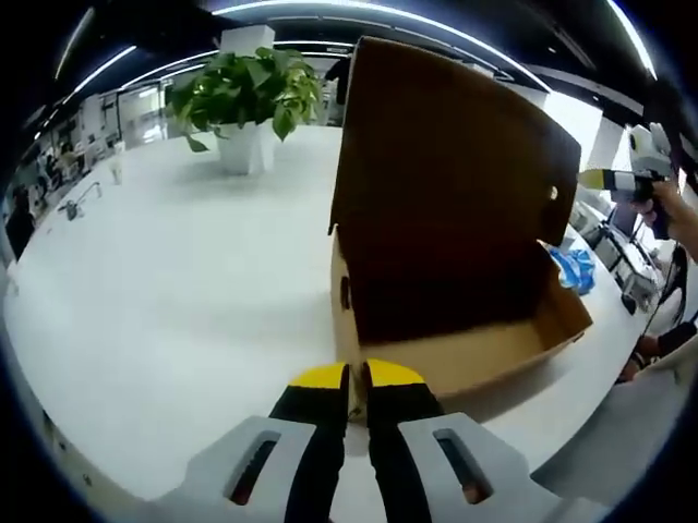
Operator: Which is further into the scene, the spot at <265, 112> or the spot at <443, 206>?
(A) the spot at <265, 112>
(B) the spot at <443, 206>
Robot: (A) the spot at <265, 112>
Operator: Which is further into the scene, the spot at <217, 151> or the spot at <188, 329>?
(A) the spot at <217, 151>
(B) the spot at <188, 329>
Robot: (A) the spot at <217, 151>
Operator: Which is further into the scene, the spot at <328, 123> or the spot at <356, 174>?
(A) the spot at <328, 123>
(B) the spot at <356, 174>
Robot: (A) the spot at <328, 123>
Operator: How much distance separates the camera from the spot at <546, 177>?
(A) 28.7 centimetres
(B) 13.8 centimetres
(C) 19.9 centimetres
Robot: (C) 19.9 centimetres
